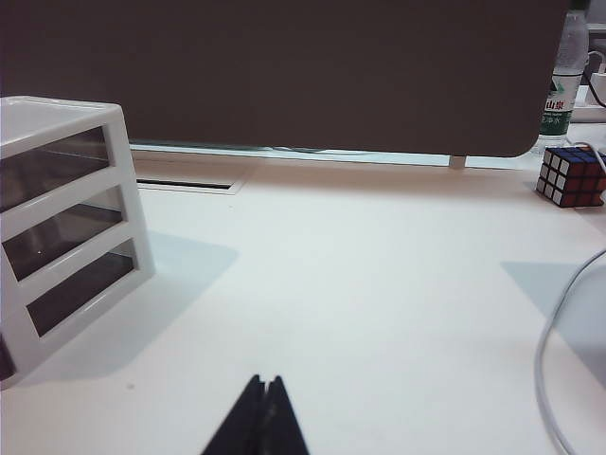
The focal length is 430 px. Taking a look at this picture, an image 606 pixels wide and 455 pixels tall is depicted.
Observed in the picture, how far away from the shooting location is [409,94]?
60.5 centimetres

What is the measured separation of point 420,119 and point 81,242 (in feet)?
1.54

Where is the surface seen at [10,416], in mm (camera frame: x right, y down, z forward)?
(-192, 123, 277)

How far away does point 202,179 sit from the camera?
0.63 metres

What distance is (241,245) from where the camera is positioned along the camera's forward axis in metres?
0.46

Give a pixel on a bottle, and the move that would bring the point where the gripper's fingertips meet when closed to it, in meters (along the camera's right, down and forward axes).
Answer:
(563,81), offset (0.414, -0.267, 0.589)

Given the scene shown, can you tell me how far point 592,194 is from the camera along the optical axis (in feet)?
1.72

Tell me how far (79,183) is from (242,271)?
16.4cm

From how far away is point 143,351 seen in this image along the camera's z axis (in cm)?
32.8

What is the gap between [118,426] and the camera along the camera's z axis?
271 mm

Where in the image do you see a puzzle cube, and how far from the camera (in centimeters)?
(570, 175), 51.4 centimeters

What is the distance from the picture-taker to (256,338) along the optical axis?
1.112 ft

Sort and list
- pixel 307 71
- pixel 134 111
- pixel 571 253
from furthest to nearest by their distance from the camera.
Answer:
1. pixel 134 111
2. pixel 307 71
3. pixel 571 253

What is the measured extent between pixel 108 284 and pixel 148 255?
46mm

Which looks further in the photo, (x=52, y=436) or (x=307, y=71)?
(x=307, y=71)

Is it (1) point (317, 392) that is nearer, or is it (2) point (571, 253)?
(1) point (317, 392)

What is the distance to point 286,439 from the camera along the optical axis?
78mm

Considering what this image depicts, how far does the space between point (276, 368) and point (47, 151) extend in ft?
0.72

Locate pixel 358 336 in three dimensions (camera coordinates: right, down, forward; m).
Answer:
(0.039, 0.087, 0.340)
